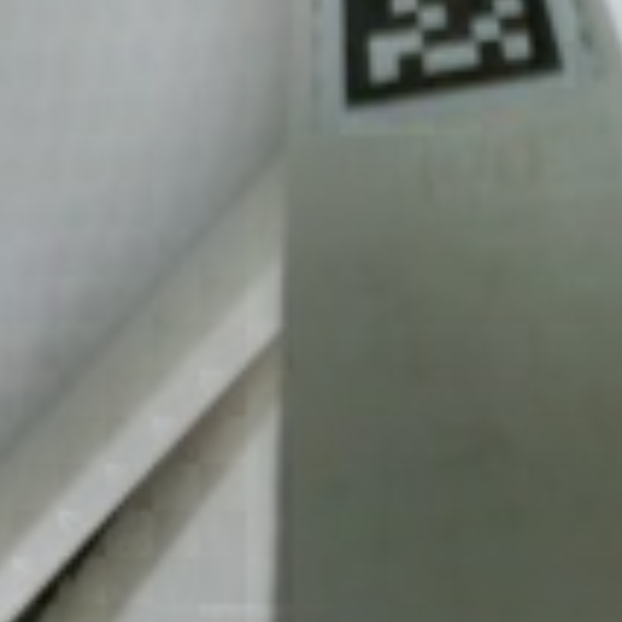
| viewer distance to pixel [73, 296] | 0.193 meters |
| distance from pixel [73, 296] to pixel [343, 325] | 0.121 meters |
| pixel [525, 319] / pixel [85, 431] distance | 0.123 meters |
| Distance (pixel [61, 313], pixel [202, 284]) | 0.031 meters |
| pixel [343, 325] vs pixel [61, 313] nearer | Pixel [343, 325] |
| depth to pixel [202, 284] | 0.181 meters |
